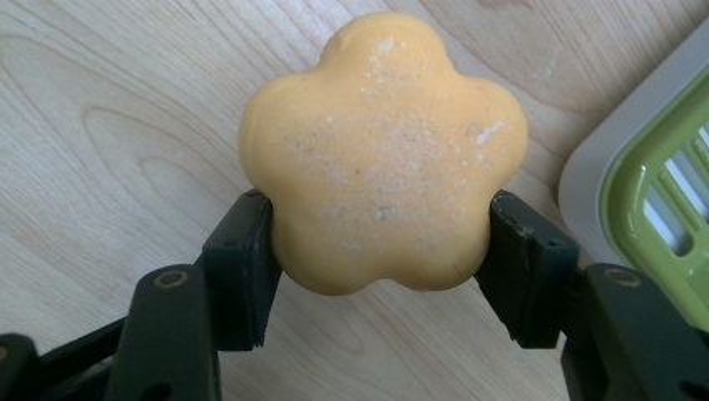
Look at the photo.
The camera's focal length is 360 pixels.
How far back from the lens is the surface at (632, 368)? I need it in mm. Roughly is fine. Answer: 49mm.
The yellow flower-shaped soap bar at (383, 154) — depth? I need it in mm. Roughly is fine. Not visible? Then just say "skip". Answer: 72mm.
